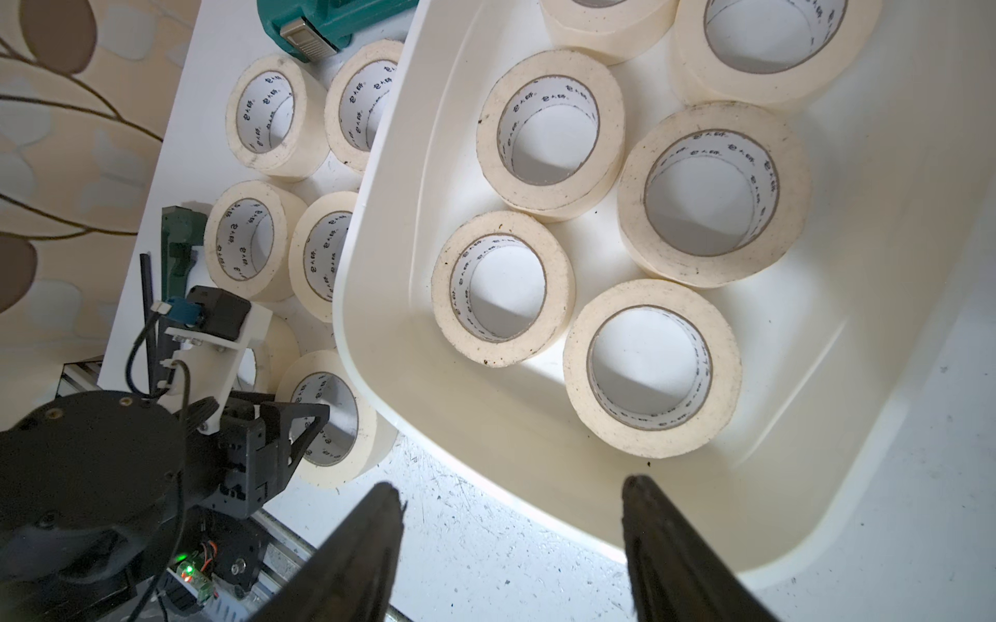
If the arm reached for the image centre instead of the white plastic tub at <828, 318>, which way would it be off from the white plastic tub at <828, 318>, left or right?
Left
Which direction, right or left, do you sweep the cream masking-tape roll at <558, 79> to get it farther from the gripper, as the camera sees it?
Right
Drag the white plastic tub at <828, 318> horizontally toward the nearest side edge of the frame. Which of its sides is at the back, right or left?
Left
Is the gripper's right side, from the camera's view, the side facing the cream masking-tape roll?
Yes
